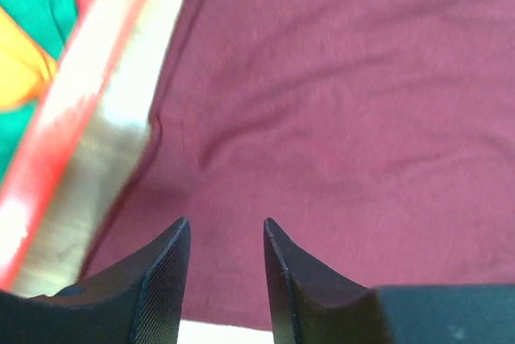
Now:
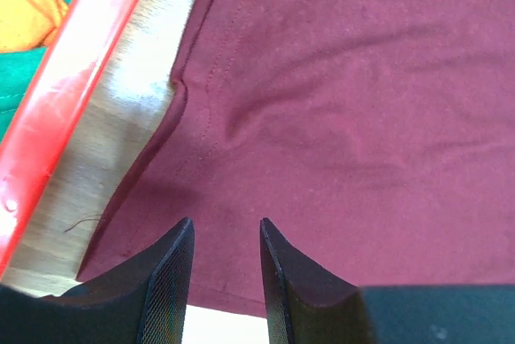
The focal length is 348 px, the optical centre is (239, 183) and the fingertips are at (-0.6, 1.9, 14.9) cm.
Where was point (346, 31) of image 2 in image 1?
[307, 65]
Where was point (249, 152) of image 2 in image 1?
[223, 178]
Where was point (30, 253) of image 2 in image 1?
[29, 278]
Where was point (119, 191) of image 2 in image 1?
[105, 218]
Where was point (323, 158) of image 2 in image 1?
[293, 179]
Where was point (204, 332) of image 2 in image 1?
[193, 337]
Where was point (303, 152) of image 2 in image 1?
[275, 174]
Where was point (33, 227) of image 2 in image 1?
[31, 255]
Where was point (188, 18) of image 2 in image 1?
[162, 64]
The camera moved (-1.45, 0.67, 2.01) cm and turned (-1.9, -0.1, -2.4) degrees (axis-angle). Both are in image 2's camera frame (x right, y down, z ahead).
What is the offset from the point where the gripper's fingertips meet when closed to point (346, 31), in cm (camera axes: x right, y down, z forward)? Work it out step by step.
In image 1: (307, 65)
Lens distortion: small
Corrected for the turn = (307, 65) rotated by (1.9, 0.1, 2.4) degrees = (314, 55)
Disparity in x = 314 - 346 = -32 px
Pixels from centre = 314 - 239 = 75 px
Depth = (focal length · move right - pixels from centre · move ahead) / disparity = (348 · (-1.45) - 75 · 2.01) / (-32) = (-504.6 - 150.75) / (-32) = -655.35 / (-32) = 20.5 cm
Right of the camera = (x - centre x) · depth / focal length = (346 - 239) · 20.5 / 348 = 6.3 cm
Down from the camera = (y - centre y) · depth / focal length = (31 - 183) · 20.5 / 348 = -9.0 cm
Offset = (right, down, depth) - fingertips = (6.3, -9.0, 20.5) - (-0.6, 1.9, 14.9) = (6.9, -10.9, 5.6) cm
Would closing now pinch that exact spot? no
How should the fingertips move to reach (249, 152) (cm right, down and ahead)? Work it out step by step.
In image 1: (223, 178)
Lens distortion: small
Corrected for the turn = (223, 178) rotated by (1.9, 0.1, 2.4) degrees = (224, 166)
Disparity in x = 224 - 249 = -25 px
Pixels from centre = 224 - 239 = -15 px
Depth = (focal length · move right - pixels from centre · move ahead) / disparity = (348 · (-1.45) - (-15) · 2.01) / (-25) = (-504.6 - (-30.15)) / (-25) = -474.45 / (-25) = 19.0 cm
Right of the camera = (x - centre x) · depth / focal length = (249 - 239) · 19.0 / 348 = 0.5 cm
Down from the camera = (y - centre y) · depth / focal length = (152 - 183) · 19.0 / 348 = -1.7 cm
Offset = (right, down, depth) - fingertips = (0.5, -1.7, 19.0) - (-0.6, 1.9, 14.9) = (1.1, -3.6, 4.1) cm
Would closing now pinch that exact spot? no
